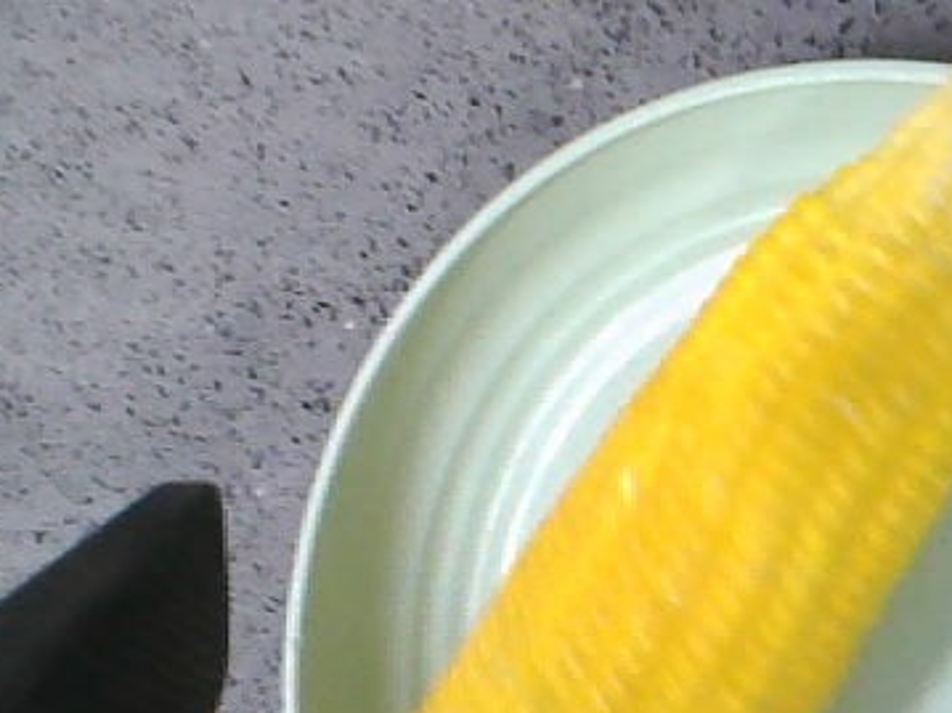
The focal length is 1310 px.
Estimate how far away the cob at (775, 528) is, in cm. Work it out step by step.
True size ≈ 4.2 cm
Endpoints: (616, 423), (883, 600)
Size in pixels = √((883 − 616)² + (600 − 423)²) = 320 px
Distance = focal length × true size / size in pixels = 1310 × 4.2 / 320 = 17.2 cm
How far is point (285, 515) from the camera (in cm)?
26.3
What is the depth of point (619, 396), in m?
0.221
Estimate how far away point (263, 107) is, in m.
0.282
